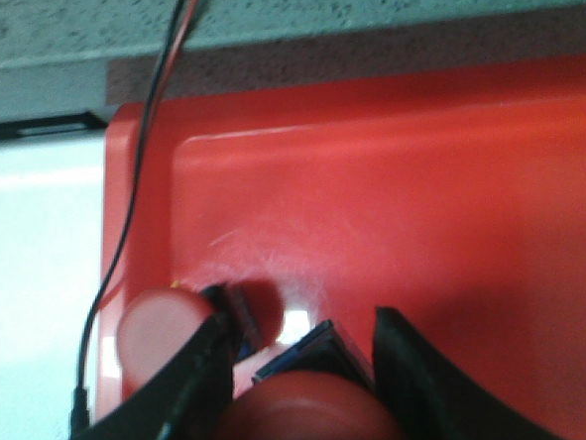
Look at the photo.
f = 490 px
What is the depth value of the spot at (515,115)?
The depth is 245 mm.
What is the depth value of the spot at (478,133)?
The depth is 247 mm.
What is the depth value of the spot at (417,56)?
The depth is 192 mm.
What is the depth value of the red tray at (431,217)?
The depth is 243 mm.
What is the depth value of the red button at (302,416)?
The depth is 83 mm.
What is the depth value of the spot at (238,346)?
The depth is 217 mm.
